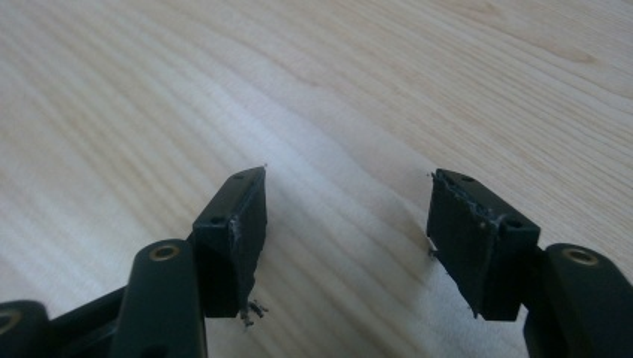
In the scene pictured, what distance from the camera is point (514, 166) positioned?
0.408 feet

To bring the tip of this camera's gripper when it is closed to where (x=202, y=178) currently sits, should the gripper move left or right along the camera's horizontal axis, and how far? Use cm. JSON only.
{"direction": "left", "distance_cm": 5.0}

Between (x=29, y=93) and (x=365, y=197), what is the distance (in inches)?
5.42

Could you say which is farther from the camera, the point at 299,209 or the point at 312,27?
the point at 312,27

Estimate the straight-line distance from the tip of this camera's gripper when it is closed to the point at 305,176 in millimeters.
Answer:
16

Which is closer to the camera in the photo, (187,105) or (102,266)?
(102,266)

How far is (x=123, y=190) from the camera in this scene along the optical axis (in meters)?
0.113

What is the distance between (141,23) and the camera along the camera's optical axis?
0.478 ft

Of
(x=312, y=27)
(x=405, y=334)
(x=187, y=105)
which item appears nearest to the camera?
(x=405, y=334)

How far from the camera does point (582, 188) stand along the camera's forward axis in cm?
12.2

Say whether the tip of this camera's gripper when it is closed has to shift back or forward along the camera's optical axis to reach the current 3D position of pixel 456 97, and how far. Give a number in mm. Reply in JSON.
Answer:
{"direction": "forward", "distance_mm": 24}

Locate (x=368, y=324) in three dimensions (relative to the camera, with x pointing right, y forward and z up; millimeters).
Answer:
(16, 99, -45)

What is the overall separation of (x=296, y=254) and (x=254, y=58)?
86 mm

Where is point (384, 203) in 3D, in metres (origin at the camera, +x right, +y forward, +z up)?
(0.024, 0.115, -0.009)

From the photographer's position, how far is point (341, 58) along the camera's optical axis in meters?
0.142

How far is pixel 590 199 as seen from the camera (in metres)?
0.120

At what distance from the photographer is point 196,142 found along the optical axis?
12.2cm

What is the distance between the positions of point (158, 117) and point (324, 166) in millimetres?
67

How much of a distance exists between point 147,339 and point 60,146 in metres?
0.106

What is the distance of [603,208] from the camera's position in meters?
0.119

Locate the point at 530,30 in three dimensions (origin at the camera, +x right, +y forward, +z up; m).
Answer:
(0.104, 0.156, 0.072)

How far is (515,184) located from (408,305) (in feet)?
0.205

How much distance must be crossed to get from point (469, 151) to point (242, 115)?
0.090m

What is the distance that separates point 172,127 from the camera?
12.4 cm

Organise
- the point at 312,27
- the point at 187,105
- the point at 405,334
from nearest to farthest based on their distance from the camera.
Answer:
the point at 405,334 → the point at 187,105 → the point at 312,27

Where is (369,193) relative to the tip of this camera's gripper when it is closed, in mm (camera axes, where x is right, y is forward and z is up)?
(10, 5, 1)
